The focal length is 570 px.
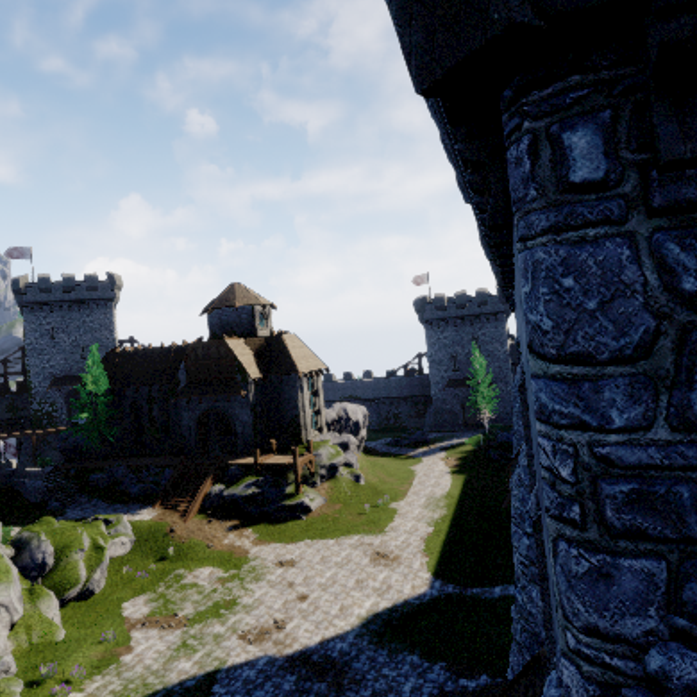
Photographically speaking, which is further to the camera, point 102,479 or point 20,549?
point 102,479

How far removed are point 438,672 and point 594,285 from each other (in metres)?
21.9

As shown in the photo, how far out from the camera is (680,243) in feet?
11.2

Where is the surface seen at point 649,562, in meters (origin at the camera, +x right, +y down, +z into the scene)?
(1.72, 1.23, 3.53)

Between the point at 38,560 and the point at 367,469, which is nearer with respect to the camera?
the point at 38,560

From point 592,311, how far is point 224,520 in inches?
1449

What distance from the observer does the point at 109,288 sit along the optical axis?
6568 cm

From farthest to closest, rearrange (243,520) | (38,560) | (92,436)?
(92,436) > (243,520) > (38,560)

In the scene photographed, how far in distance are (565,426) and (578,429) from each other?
0.24 feet

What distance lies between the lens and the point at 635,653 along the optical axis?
3.57 m

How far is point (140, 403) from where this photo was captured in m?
49.3

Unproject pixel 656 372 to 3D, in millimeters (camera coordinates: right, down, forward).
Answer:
(1758, 132, 3476)

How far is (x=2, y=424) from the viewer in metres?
61.9

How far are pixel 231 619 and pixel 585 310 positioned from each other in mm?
26359

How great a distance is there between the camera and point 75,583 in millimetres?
28053

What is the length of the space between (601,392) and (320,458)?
4116 centimetres

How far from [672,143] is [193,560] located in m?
34.2

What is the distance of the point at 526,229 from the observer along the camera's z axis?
12.7 feet

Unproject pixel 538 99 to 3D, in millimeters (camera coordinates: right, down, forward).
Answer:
(1177, -1574, 3654)

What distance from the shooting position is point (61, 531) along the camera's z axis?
104ft

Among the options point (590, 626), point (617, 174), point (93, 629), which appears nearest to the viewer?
point (617, 174)

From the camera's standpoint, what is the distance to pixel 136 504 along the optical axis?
129ft

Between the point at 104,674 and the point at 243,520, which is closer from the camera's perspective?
the point at 104,674
